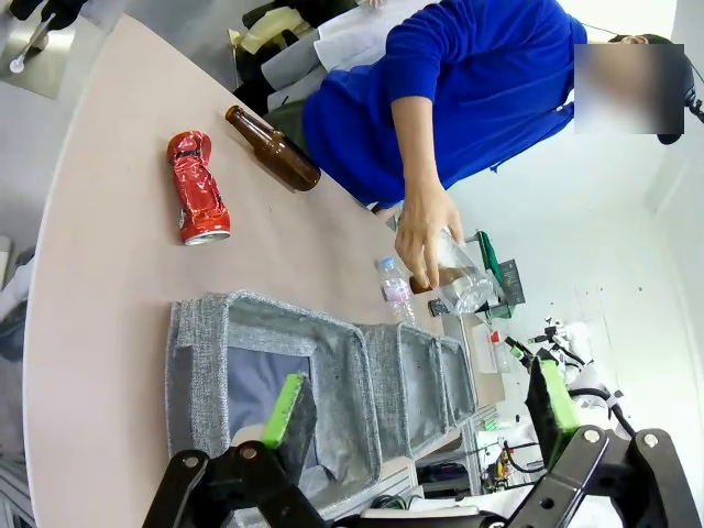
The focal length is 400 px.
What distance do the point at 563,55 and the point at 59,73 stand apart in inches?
62.57

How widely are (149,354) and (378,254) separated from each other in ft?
2.165

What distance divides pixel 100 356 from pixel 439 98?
71.8 centimetres

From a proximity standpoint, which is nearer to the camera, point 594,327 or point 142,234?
point 142,234

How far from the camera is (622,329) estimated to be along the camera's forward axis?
3.056 m

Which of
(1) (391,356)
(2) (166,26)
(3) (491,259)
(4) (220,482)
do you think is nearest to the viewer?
(4) (220,482)

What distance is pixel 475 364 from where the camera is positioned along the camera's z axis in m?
2.126

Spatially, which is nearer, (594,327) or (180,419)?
(180,419)

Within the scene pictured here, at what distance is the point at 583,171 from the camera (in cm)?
266.2

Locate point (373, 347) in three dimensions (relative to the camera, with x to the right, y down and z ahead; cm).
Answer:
(3.3, 11.9, 60.9)

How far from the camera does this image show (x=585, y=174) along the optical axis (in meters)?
2.698

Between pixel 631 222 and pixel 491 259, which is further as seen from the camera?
pixel 631 222

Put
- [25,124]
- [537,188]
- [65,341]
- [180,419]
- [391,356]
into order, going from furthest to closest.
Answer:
[537,188] → [25,124] → [391,356] → [180,419] → [65,341]

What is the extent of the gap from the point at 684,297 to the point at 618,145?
5.598 ft

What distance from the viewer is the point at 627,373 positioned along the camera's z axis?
294.9cm

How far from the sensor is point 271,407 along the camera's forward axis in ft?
1.495

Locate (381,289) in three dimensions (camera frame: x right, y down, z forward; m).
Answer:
(0.065, 0.045, 0.891)

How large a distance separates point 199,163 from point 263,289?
18.8 cm

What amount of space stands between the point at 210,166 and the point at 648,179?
3557 mm

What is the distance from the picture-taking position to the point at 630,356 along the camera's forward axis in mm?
2967

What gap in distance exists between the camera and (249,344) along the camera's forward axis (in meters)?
0.453

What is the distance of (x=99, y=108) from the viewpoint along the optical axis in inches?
13.03

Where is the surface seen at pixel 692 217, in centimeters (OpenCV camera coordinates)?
(269.5, -41.7, 231.4)
